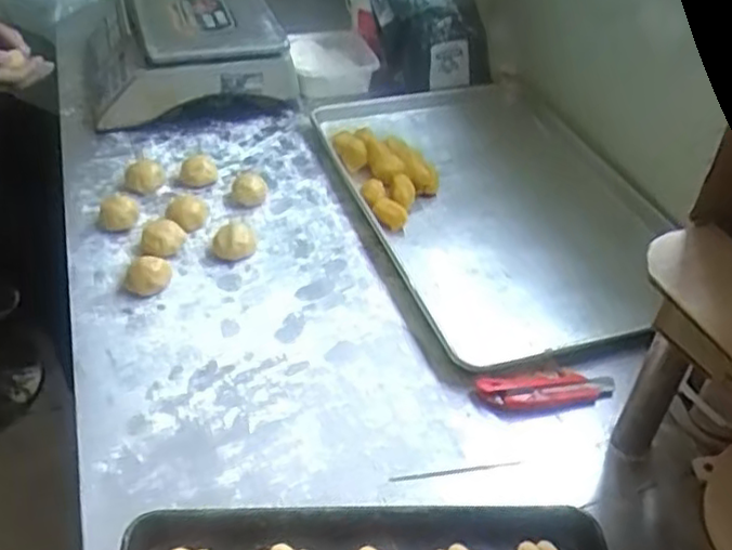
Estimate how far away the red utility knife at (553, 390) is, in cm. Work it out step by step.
Edges: (477, 397), (614, 382)
True size across the line of sight ≈ 15.0 cm
Size in the image = sqrt((614 - 477)^2 + (397 - 382)^2) = 138 px
Focal length ≈ 720 px
Distance = focal length * true size / size in the image = 720 * 15.0 / 138 = 78.3 cm
